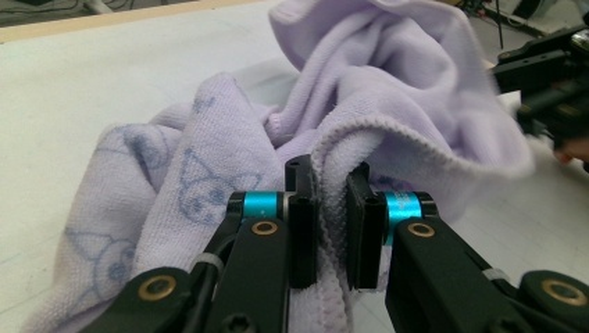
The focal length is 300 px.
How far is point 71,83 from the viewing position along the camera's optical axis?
0.737 feet

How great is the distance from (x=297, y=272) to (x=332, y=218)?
0.065 feet

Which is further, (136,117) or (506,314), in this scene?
(136,117)

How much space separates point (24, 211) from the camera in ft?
0.50

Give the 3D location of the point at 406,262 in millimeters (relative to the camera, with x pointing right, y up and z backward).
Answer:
(25, -21, -67)

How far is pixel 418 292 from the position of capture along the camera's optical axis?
61 mm

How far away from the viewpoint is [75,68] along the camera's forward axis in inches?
9.38

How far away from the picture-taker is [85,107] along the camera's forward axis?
8.29 inches

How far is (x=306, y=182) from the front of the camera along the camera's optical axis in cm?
8.6

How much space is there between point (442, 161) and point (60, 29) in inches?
13.77

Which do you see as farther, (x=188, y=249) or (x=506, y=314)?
(x=188, y=249)

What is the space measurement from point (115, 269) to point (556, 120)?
0.810 ft

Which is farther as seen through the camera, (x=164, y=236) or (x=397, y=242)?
(x=164, y=236)

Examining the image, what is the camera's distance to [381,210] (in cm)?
7.7

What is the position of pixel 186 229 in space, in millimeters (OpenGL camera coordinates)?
(-34, -20, -95)

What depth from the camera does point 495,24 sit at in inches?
103.15

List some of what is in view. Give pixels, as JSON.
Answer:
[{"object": "towel", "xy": [389, 89]}]

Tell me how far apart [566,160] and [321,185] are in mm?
276
